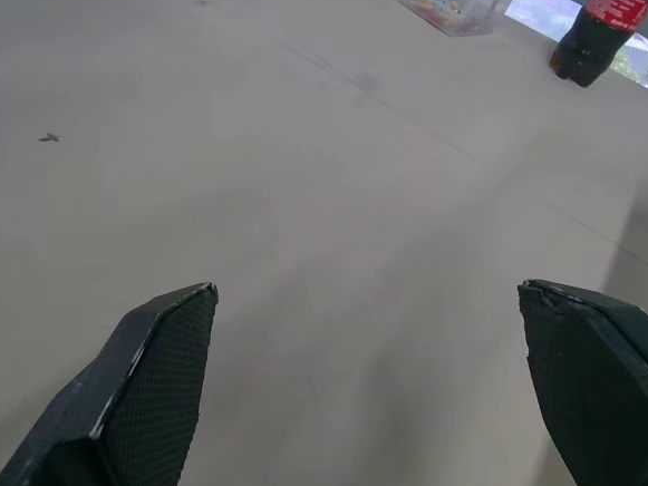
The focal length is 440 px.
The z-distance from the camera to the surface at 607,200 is 32.5cm.
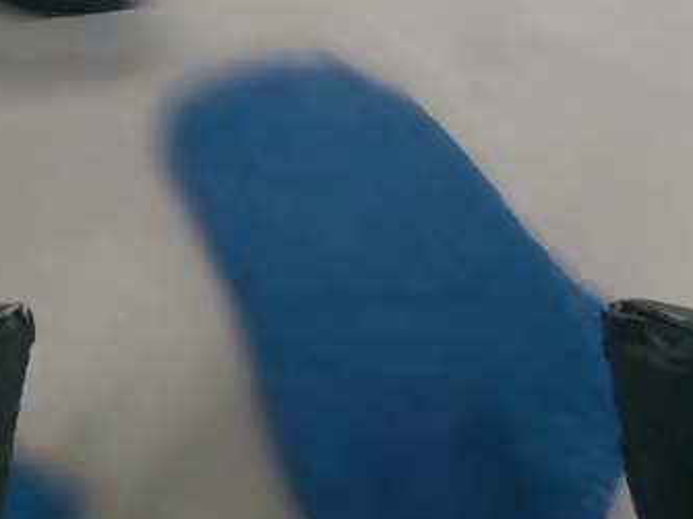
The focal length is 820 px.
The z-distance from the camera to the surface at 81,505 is 14.2cm.
